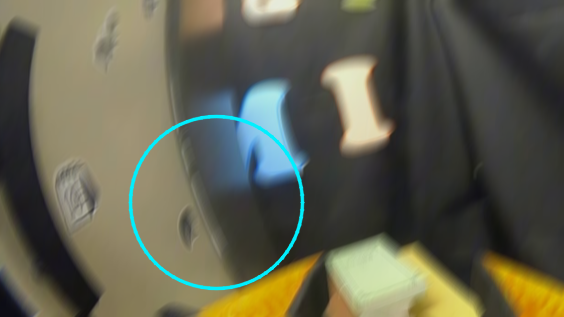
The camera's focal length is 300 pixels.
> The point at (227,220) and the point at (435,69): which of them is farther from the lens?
the point at (435,69)
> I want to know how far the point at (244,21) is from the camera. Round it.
87 cm
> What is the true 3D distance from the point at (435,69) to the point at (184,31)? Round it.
79 cm
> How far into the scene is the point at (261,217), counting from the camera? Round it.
70 cm
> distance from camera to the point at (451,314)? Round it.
48 cm
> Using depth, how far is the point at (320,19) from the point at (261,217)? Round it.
72 cm
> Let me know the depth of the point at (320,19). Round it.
89 cm
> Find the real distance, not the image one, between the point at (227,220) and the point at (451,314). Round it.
51 cm
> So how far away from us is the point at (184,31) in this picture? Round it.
38 cm
